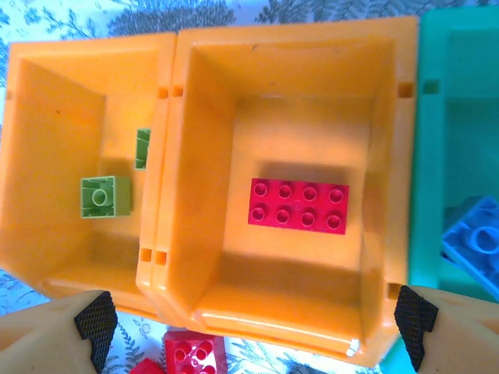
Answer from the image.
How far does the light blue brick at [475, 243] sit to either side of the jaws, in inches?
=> Right: 4.3 inches
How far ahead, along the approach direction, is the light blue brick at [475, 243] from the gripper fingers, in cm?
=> Approximately 5.1 centimetres
